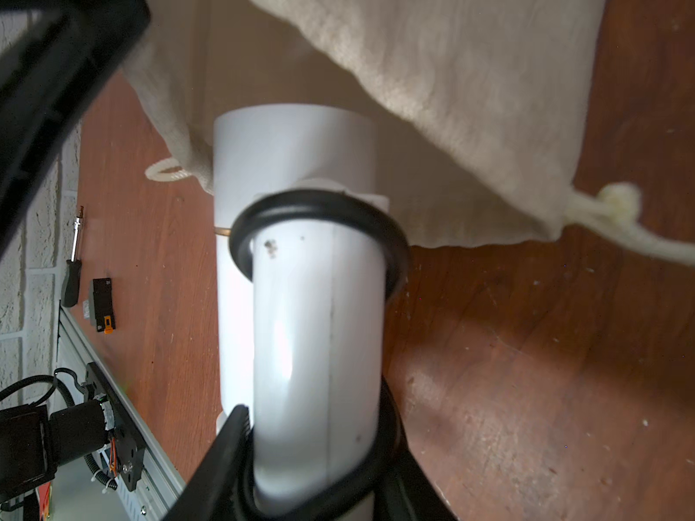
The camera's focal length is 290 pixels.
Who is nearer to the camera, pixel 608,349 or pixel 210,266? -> pixel 608,349
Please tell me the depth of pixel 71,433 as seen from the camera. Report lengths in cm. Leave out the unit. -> 32.7
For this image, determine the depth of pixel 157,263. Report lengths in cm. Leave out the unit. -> 30.1
